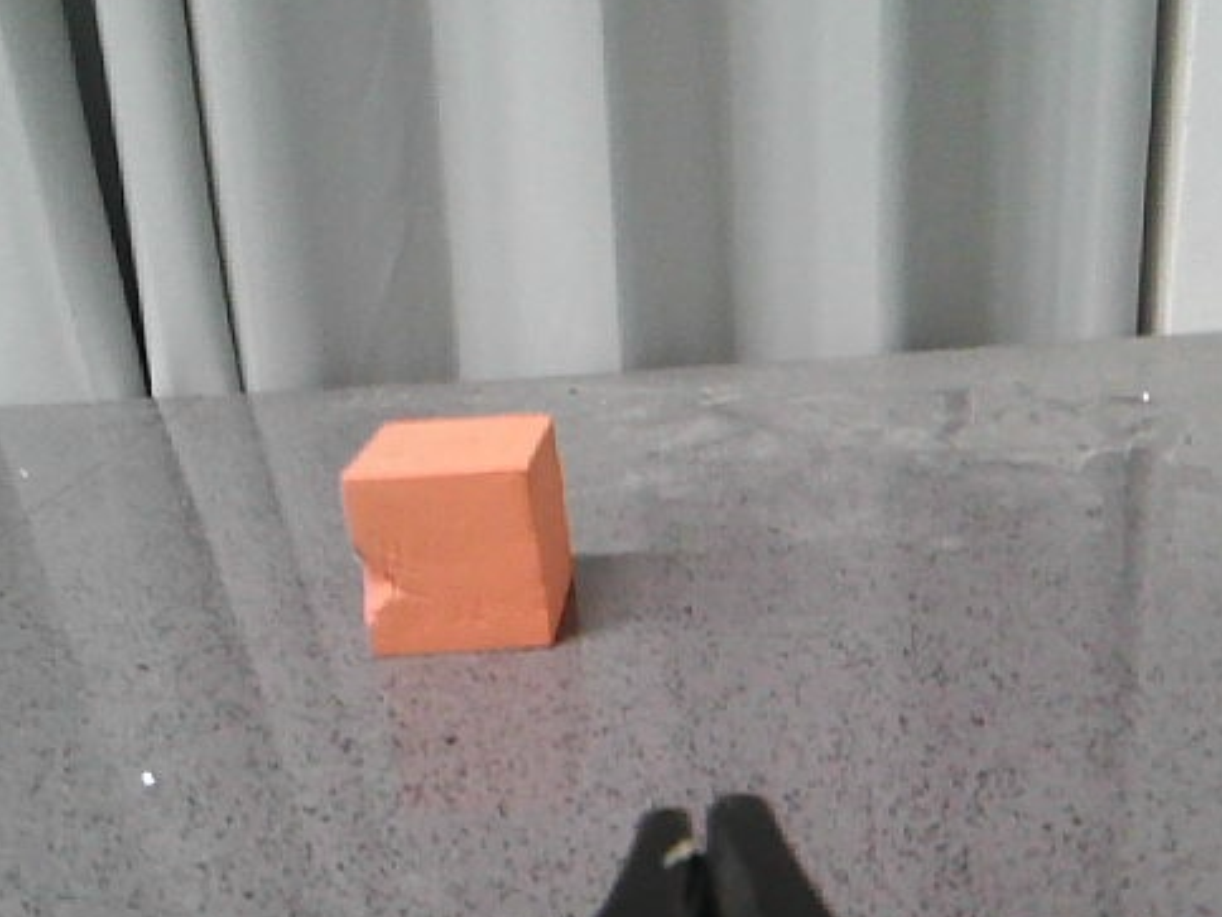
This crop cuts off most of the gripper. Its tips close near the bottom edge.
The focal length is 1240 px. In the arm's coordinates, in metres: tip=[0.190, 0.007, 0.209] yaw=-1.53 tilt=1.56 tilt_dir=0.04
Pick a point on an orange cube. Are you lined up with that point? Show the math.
Orange cube: pixel (450, 498)
Where the gripper would land, going straight down: below the picture
Error right in the picture: about -0.087 m
Error up in the picture: about 0.268 m
Picture right, in the arm's axes = (cos(yaw), sin(yaw)) = (cos(-1.53), sin(-1.53)) = (0.041, -0.999)
Picture up, in the arm's axes = (-sin(yaw), cos(yaw)) = (0.999, 0.041)
Move = error right * picture right + error up * picture up = -0.087 * (0.041, -0.999) + 0.268 * (0.999, 0.041) = (0.264, 0.098) m
Goal = tip + move = (0.190, 0.007) + (0.264, 0.098) = (0.454, 0.105) m
Length of the move = sqrt(0.264^2 + 0.098^2) = 0.282 m
Lined up (within 0.02 m)? 0.282 >= 0.02, so no
